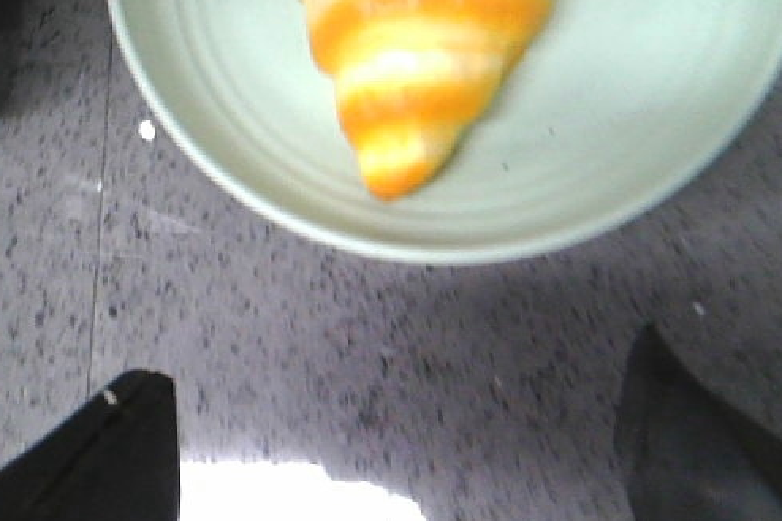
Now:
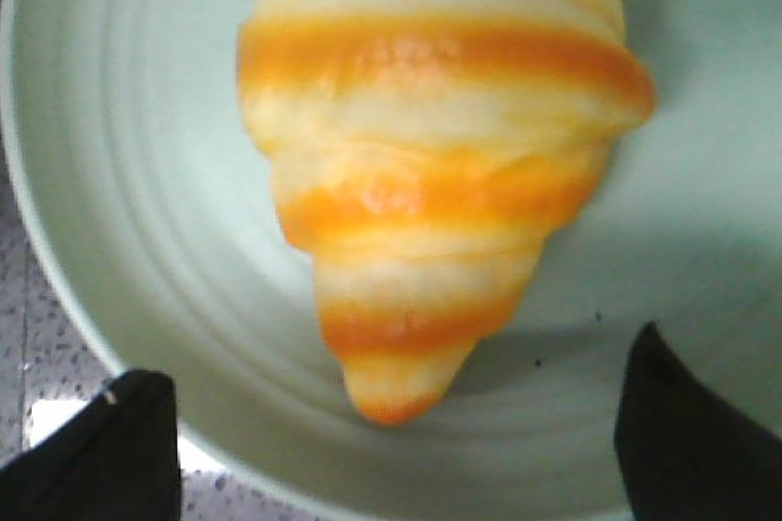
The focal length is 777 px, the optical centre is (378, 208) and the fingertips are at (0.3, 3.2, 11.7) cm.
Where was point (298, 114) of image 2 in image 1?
out of view
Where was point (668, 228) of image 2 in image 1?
[601, 65]
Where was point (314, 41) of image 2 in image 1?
out of view
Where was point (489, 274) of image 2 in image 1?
[467, 63]
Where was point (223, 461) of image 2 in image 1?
[268, 212]
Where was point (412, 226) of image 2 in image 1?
[410, 18]
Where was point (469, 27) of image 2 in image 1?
out of view
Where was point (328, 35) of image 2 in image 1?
out of view
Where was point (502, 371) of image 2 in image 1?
[479, 170]
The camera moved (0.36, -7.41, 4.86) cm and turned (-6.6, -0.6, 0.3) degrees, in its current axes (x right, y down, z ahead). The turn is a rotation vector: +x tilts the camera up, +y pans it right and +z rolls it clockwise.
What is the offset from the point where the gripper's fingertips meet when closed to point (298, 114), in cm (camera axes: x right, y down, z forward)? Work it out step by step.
In image 1: out of view, so can't triangulate
Depth by eye ≈ 14.8 cm
Right of the camera = (x - centre x) * depth / focal length = (298 - 378) * 14.8 / 777 = -1.5 cm
Down from the camera = (y - centre y) * depth / focal length = (114 - 208) * 14.8 / 777 = -1.8 cm
From the fingertips = (right, down, depth) - fingertips = (-1.5, -1.8, 14.8) - (0.3, 3.2, 11.7) = (-1.8, -5.0, 3.1) cm
Between the fingers? no
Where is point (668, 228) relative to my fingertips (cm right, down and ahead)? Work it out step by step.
In image 1: (601, 65)
Lens distortion: small
With the camera's turn undone = (601, 65) rotated by (6.6, 0.6, -0.3) degrees = (615, -32)
Disparity in y = -32 - 228 = -260 px
Pixels from centre = -32 - 208 = -240 px
Depth = (focal length * move down - pixels from centre * move ahead) / disparity = (777 * (-7.41) - (-240) * 4.86) / (-260) = (-5757.57 - (-1166.4)) / (-260) = -4591.17 / (-260) = 17.7 cm
Right of the camera = (x - centre x) * depth / focal length = (668 - 378) * 17.7 / 777 = 6.6 cm
Down from the camera = (y - centre y) * depth / focal length = (228 - 208) * 17.7 / 777 = 0.5 cm
From the fingertips = (right, down, depth) - fingertips = (6.6, 0.5, 17.7) - (0.3, 3.2, 11.7) = (6.3, -2.7, 6.0) cm
Between the fingers? no
